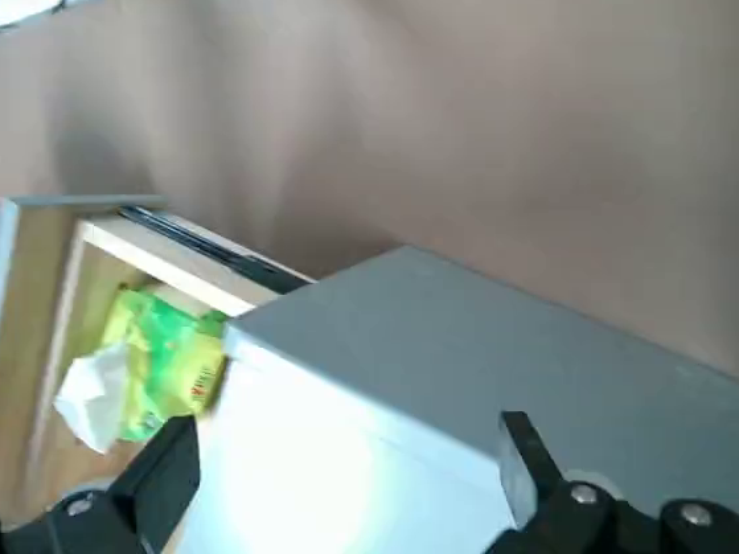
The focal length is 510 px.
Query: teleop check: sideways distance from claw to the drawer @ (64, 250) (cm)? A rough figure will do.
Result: left: 24
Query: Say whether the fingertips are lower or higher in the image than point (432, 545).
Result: higher
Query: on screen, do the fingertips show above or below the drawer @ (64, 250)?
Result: below
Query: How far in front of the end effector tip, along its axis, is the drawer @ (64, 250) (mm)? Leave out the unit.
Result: 244
